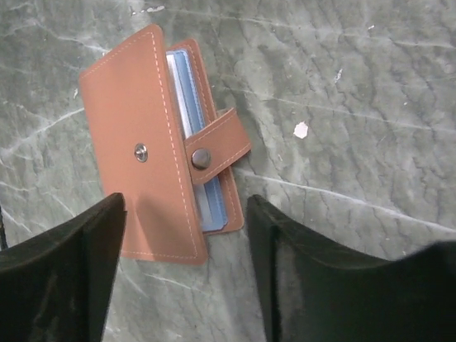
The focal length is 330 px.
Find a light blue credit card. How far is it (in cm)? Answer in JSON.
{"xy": [209, 196], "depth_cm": 17.4}
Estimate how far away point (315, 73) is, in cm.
15.5
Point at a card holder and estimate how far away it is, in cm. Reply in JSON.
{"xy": [144, 156], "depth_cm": 14.7}
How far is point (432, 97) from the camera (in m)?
0.138
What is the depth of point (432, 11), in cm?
13.6
